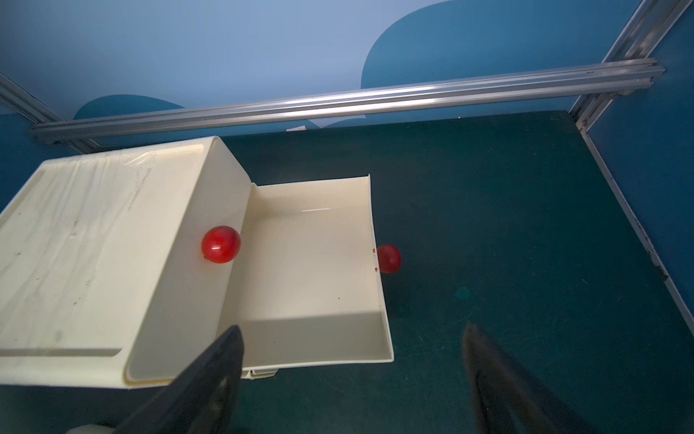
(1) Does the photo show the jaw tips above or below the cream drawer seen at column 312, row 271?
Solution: below
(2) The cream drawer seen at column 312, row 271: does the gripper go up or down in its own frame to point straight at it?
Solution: down
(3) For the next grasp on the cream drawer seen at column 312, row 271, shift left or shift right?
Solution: left
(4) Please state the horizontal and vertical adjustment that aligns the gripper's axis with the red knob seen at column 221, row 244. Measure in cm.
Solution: left by 11.4 centimeters / down by 3.8 centimeters
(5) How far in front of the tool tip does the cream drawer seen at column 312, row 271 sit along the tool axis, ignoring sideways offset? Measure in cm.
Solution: around 17.3 centimeters
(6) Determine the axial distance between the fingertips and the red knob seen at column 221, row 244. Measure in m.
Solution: around 0.115 meters
